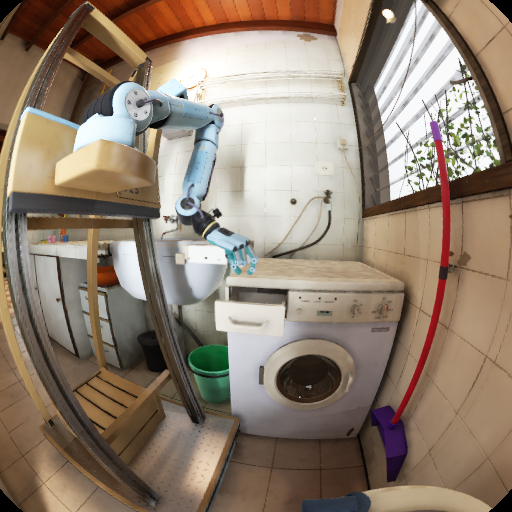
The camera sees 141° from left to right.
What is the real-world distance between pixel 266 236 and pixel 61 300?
1.476 metres

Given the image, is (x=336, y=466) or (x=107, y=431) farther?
(x=336, y=466)

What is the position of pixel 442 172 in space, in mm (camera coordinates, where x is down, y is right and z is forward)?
(-189, 422, 311)

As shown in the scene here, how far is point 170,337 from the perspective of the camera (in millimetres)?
610

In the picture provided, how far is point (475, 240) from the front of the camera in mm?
262

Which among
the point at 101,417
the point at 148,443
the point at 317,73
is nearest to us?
the point at 101,417

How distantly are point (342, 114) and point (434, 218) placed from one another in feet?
3.178

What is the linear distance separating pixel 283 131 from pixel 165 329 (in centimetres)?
118.6

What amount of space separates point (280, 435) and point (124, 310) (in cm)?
119.4

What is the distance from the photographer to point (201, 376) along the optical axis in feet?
2.833

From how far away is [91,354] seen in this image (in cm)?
116.2

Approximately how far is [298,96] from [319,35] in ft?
2.518

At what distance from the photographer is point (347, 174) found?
3.450 feet

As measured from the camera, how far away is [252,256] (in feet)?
1.817

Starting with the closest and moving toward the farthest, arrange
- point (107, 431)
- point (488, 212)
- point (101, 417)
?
point (488, 212) → point (107, 431) → point (101, 417)

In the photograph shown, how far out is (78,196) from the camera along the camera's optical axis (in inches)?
11.87

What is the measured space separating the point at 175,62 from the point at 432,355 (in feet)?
7.820

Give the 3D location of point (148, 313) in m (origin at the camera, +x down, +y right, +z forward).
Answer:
(0.434, -0.812, 1.393)

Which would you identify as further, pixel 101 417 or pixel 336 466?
pixel 336 466

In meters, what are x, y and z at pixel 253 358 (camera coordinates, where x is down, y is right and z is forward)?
(0.361, -0.009, 0.675)

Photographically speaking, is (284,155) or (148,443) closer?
(148,443)

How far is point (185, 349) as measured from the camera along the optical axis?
4.480 ft

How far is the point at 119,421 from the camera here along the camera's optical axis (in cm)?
35.3
